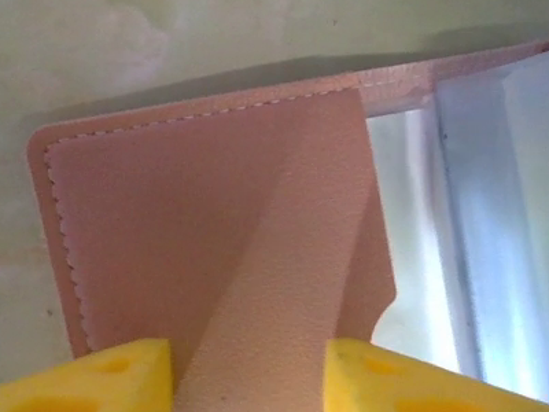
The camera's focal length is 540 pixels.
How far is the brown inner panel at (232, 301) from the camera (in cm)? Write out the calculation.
Physical size ≈ 6.1 cm
Edge pixels: (68, 330), (393, 273)
Apparent size = √((393 - 68)² + (330 - 273)²) = 330 px
Depth = focal length × physical size / apparent size = 540 × 6.1 / 330 = 10.0 cm
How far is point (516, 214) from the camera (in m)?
0.11
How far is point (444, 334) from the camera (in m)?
0.11
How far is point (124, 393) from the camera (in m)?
0.07
